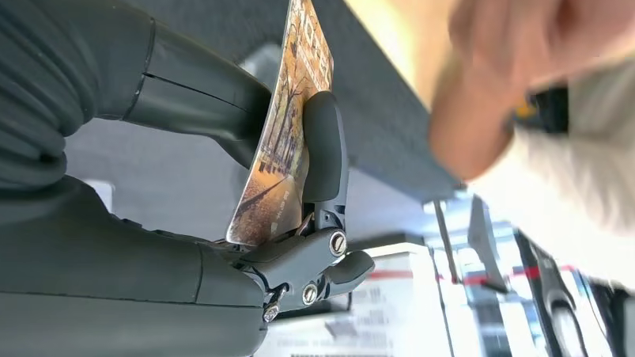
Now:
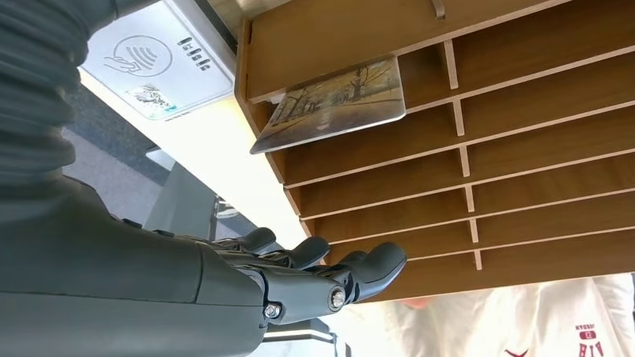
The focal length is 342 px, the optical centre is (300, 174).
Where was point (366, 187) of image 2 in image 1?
out of view
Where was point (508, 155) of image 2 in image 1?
out of view
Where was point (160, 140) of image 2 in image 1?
out of view
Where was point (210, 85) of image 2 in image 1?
out of view
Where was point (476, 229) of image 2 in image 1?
out of view
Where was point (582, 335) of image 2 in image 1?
out of view
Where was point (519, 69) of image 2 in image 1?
out of view
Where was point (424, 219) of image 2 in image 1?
out of view
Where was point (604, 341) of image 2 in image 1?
out of view
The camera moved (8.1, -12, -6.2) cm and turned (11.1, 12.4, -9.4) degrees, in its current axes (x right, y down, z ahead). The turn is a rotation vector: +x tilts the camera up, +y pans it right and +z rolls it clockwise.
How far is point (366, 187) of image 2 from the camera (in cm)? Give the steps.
Same point in image 1: out of view, so can't triangulate
Depth ≈ 21.1 cm
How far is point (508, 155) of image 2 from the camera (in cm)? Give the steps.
Same point in image 1: out of view, so can't triangulate
Depth ≈ 18.7 cm
